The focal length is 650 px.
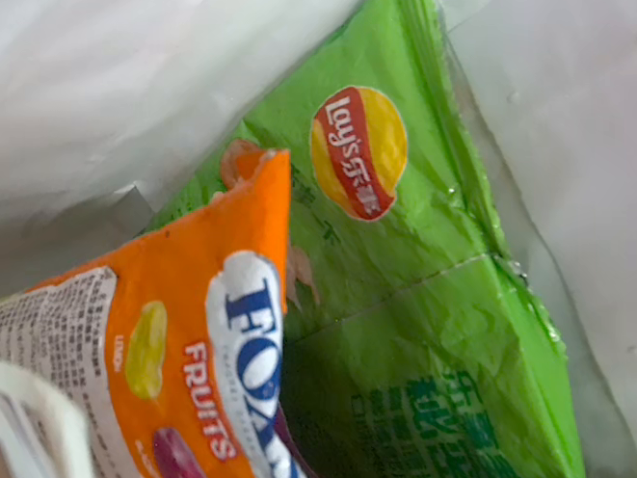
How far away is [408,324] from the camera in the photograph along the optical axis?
0.204 meters

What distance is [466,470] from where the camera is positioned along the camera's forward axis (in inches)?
7.92

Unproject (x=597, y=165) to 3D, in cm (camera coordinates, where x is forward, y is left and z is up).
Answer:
(18.4, -6.2, 1.7)

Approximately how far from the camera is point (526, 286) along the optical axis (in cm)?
18.5

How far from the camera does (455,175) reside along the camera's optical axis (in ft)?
0.614

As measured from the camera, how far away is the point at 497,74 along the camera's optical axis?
0.196m

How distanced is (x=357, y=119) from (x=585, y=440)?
0.313 ft

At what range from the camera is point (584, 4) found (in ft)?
0.599

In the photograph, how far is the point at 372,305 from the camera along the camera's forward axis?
209 mm

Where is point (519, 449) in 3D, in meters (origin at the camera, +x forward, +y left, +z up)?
(0.189, -0.046, -0.050)

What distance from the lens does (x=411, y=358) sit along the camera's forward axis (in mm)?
206

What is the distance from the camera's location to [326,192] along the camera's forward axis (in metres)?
0.208

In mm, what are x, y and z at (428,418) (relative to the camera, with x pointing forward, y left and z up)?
(205, -27, -48)

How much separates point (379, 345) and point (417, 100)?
6.9 cm
